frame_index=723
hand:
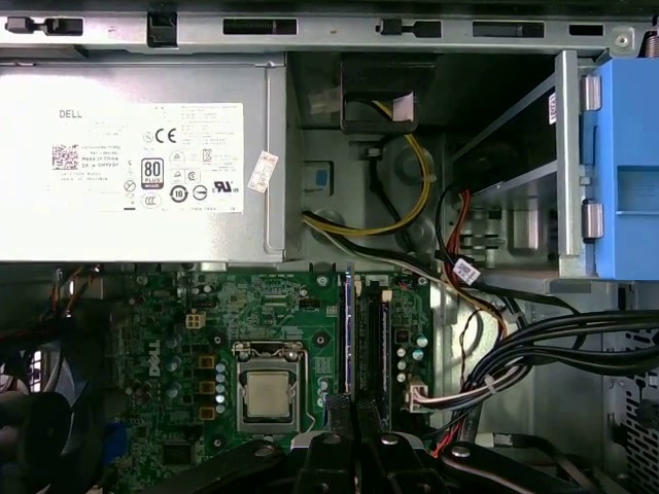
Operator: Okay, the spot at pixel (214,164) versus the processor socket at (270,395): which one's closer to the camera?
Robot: the spot at pixel (214,164)
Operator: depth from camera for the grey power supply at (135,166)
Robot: 15.7 centimeters
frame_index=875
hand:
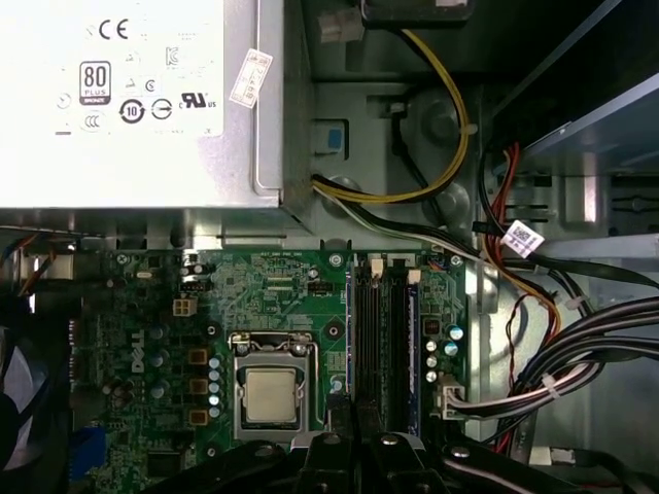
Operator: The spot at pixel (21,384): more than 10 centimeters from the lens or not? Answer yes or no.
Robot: yes
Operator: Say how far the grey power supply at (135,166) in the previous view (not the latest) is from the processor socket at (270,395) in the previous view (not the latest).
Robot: 19.3 centimeters
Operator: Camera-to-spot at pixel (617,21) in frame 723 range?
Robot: 15.1 centimeters
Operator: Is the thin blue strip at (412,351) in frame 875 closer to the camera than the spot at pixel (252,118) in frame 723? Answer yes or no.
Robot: no
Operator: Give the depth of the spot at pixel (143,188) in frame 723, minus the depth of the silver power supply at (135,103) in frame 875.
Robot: 4.7 centimeters
